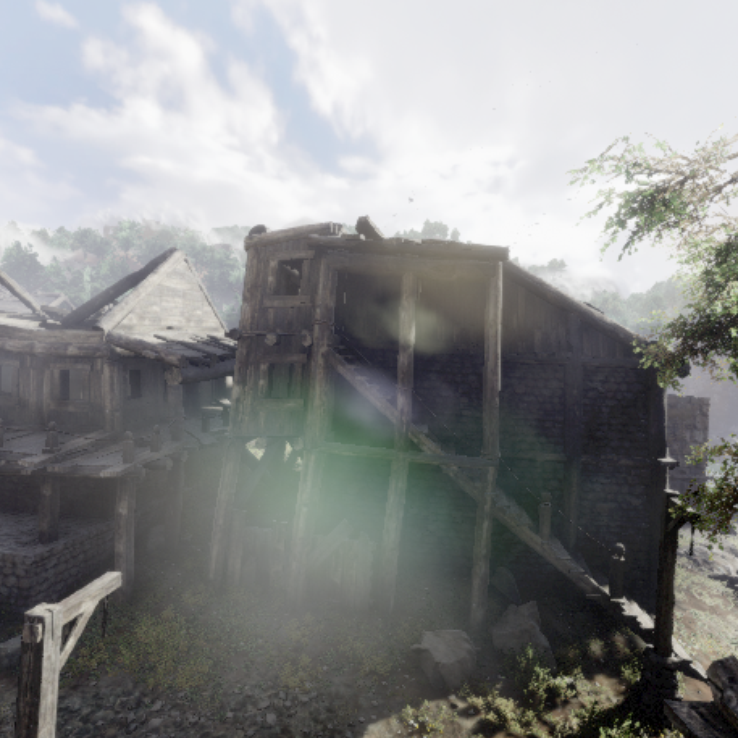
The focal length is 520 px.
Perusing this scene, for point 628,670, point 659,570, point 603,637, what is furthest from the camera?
point 603,637

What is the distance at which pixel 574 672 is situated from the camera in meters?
11.9

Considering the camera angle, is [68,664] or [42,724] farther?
[68,664]

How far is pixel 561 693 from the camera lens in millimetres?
11378

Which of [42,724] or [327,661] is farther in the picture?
[327,661]

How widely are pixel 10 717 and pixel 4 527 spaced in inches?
239

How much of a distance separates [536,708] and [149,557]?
36.5 feet

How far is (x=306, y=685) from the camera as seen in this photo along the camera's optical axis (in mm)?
11087

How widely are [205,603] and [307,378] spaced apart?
6.31 meters

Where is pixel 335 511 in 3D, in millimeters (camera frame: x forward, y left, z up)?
(15978, 984, -4350)

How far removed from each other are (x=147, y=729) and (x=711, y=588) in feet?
57.6

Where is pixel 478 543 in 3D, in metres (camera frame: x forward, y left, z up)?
(13.22, -2.86, -4.48)

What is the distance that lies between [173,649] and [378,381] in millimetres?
8364

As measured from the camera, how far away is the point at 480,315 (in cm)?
1553

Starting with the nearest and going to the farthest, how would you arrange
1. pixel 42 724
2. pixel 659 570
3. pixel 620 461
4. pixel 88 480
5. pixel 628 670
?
pixel 42 724 < pixel 659 570 < pixel 628 670 < pixel 620 461 < pixel 88 480

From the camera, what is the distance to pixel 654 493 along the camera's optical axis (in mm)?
14611

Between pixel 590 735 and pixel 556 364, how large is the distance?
29.5 feet

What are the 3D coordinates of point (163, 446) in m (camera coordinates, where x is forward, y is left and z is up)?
(15.18, 5.81, -2.22)

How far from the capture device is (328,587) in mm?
13824

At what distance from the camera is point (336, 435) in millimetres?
15787

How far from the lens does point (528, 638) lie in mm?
12405

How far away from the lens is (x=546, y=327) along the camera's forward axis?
15286 mm

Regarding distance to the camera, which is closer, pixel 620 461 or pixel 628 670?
pixel 628 670
